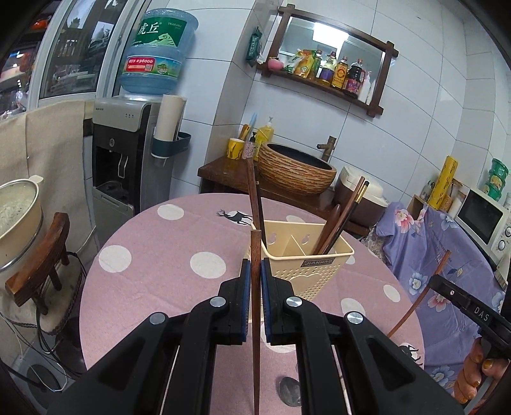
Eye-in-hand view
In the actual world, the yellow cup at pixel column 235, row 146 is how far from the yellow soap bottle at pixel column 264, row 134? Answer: The segment joining the yellow cup at pixel column 235, row 146 and the yellow soap bottle at pixel column 264, row 134 has a length of 7.3 inches.
